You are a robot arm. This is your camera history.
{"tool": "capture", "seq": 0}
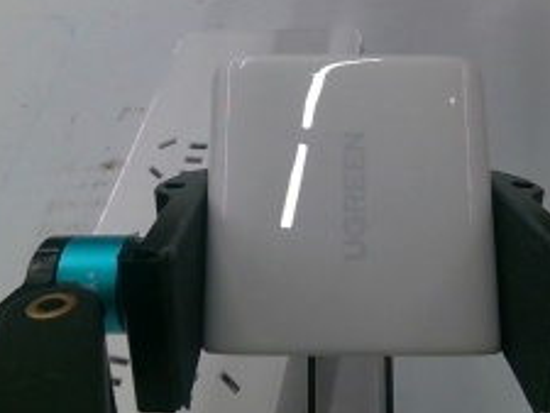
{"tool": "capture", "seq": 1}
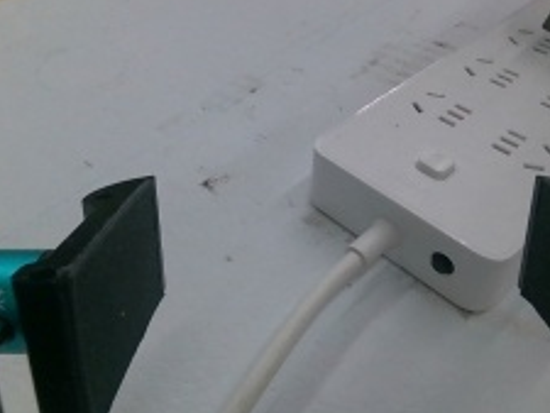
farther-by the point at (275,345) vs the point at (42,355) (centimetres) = 9
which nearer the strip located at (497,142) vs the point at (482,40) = strip located at (497,142)
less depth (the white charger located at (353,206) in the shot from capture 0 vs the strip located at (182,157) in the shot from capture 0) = white charger
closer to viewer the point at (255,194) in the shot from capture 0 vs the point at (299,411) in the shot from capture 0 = point at (255,194) in the shot from capture 0
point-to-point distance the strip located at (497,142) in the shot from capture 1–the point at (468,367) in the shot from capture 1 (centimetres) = 9
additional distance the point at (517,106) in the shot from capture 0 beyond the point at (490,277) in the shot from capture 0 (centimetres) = 12
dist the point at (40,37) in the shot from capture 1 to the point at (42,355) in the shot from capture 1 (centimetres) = 31
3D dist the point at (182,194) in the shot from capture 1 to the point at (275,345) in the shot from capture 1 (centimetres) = 9
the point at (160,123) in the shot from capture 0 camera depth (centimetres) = 22
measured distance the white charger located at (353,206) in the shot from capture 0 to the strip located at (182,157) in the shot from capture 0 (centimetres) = 13
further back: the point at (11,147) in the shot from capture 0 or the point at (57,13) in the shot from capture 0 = point at (57,13) in the shot from capture 0
